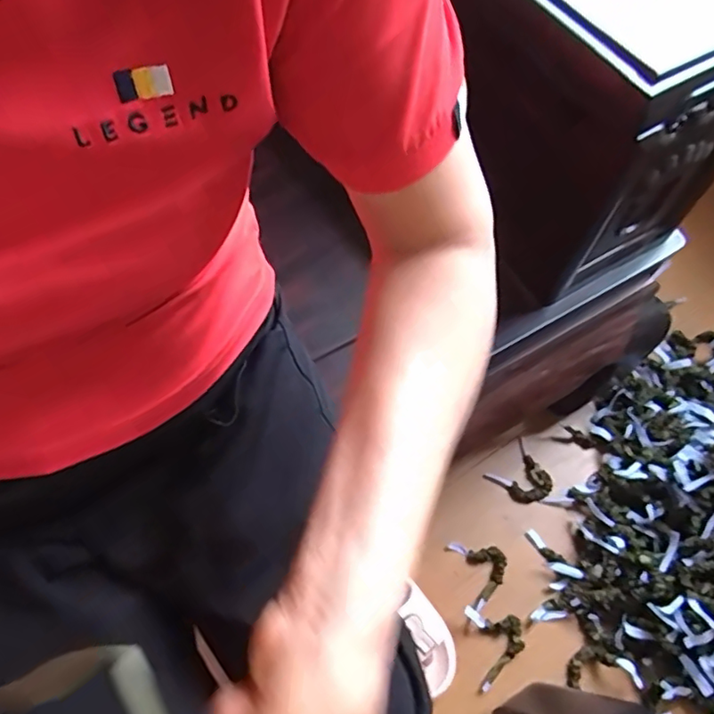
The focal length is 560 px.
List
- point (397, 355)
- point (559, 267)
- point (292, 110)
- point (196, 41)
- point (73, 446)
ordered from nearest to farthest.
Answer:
point (196, 41)
point (292, 110)
point (397, 355)
point (73, 446)
point (559, 267)

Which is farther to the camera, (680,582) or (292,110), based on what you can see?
(680,582)

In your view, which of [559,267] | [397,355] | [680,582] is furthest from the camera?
[680,582]

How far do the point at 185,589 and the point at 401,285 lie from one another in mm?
252

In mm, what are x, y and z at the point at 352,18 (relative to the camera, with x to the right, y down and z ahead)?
(-2, -122, 201)

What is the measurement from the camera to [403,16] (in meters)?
0.21

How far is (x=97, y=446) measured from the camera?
0.34 metres

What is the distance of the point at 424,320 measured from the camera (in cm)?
28.4

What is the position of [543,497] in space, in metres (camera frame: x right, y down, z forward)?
(0.301, 0.227, 0.904)

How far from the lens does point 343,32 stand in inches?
8.01

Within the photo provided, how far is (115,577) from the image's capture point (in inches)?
15.30

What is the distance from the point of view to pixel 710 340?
1.02m

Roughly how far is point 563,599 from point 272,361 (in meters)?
0.65

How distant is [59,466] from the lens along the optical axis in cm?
33.5

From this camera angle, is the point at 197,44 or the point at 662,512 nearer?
the point at 197,44

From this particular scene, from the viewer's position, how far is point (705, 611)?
735 mm

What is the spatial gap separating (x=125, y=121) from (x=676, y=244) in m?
0.65

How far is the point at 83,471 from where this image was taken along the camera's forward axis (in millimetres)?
383

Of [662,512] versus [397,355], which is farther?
[662,512]

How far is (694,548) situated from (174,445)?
0.74 metres

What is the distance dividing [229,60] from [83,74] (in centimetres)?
4.6

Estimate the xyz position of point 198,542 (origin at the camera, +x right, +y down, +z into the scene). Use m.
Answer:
(-0.111, 0.130, 0.391)

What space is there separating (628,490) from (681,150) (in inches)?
23.00
